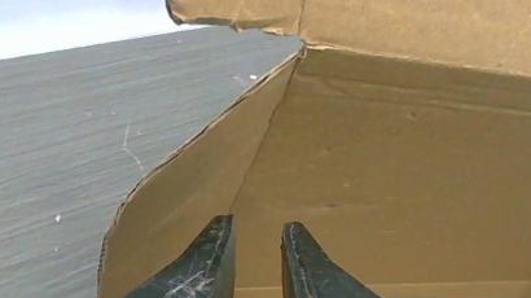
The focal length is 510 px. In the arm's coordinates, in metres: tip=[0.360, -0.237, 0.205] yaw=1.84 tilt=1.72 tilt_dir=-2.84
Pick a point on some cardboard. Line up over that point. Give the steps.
Cardboard: at (465, 130)
Going straight down, the gripper lands at: (253, 225)
Gap right in the image ≈ 0.059 m
Gap up in the image ≈ 0.022 m
Image right, in the arm's axes = (cos(yaw), sin(yaw)) = (cos(1.84), sin(1.84)) = (-0.266, 0.964)
Image up, in the arm's axes = (-sin(yaw), cos(yaw)) = (-0.964, -0.266)
Move = gap right × image right + gap up × image up = 0.059 × (-0.266, 0.964) + 0.022 × (-0.964, -0.266) = (-0.037, 0.051) m
Goal = tip + move = (0.360, -0.237) + (-0.037, 0.051) = (0.323, -0.186) m
Length of the move = √((-0.037)² + 0.051²) = 0.063 m
Lined up to begin with (within 0.02 m)? 0.063 ≥ 0.02, so no
